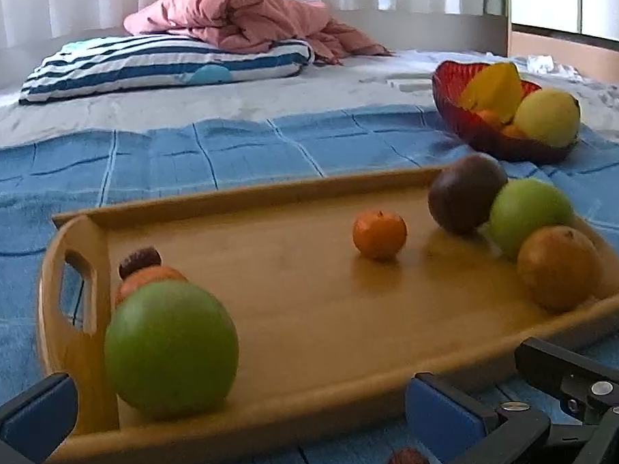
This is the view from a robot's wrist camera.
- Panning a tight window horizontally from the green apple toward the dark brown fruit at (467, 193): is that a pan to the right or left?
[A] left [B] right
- [B]
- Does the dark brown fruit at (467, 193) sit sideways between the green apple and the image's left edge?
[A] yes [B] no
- [B]
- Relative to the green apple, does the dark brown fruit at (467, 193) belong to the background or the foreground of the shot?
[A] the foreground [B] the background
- [B]
